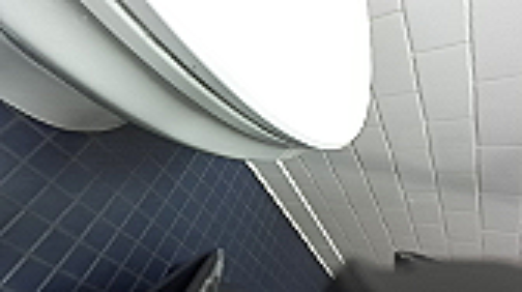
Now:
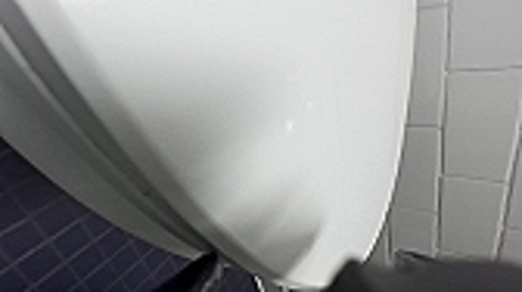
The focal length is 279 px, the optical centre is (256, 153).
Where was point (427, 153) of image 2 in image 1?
[397, 40]
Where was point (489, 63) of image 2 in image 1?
out of view
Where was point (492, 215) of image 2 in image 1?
[463, 77]
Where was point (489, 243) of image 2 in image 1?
[466, 103]
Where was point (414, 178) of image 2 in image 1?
[392, 67]
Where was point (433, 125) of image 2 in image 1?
[397, 12]
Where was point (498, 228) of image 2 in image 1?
[470, 87]
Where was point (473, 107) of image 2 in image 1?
out of view
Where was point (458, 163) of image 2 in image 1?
[425, 40]
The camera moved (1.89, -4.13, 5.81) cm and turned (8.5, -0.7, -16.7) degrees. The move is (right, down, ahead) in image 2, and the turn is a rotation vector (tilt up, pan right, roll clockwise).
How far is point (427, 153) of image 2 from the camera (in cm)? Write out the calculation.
In image 1: (397, 40)
Lens distortion: small
With the camera's turn undone = (397, 40) rotated by (-8.5, 0.7, 16.7) degrees = (416, 128)
Disparity in y = 128 − 153 = -25 px
Pixels from centre = 128 − 153 = -25 px
Depth = (focal length × move down − pixels from centre × move ahead) ÷ disparity = (279 × (-4.13) − (-25) × 5.81) ÷ (-25) = (-1152.27 − (-145.25)) ÷ (-25) = -1007.02 ÷ (-25) = 40.3 cm
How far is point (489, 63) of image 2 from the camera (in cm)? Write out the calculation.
In image 1: out of view, so can't triangulate
Estimated depth ≈ 31.3 cm
